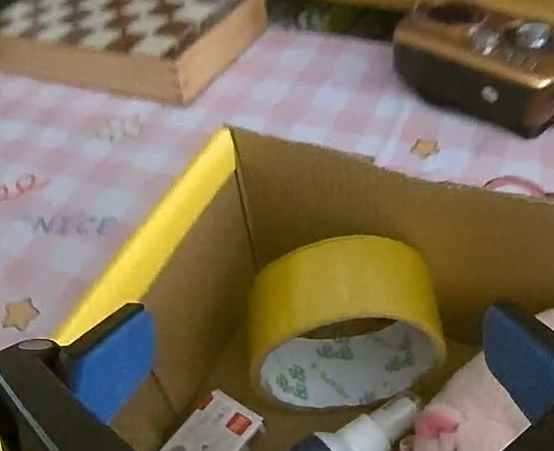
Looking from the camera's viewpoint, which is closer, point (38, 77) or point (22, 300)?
point (22, 300)

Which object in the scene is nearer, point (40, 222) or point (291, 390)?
point (291, 390)

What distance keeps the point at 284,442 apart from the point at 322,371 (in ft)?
0.137

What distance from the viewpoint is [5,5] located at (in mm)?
641

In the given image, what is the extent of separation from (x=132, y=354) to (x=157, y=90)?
16.33 inches

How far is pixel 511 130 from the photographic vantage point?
0.430 m

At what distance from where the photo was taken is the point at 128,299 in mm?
237

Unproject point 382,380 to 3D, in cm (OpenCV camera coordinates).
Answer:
(5.2, 7.8, 29.9)

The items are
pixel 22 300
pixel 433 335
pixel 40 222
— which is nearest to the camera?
pixel 433 335

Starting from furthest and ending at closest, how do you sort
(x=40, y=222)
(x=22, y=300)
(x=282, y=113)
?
(x=282, y=113), (x=40, y=222), (x=22, y=300)

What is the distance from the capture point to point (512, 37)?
1.370ft

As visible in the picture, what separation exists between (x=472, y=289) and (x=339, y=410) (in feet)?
0.293

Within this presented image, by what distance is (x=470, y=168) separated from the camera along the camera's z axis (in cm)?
41.1

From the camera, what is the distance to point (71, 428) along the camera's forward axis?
0.239ft

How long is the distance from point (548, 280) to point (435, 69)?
236mm

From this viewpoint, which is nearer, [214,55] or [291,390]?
[291,390]

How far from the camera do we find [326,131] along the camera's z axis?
460 millimetres

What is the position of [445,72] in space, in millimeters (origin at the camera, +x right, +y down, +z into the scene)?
(124, -112, 435)

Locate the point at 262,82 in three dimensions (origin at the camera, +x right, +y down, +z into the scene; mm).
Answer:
(-13, -121, 517)

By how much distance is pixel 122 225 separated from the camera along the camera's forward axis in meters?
0.417

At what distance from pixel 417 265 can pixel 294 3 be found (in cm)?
41.5

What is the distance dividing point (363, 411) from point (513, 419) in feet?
0.295

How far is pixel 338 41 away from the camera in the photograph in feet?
1.812
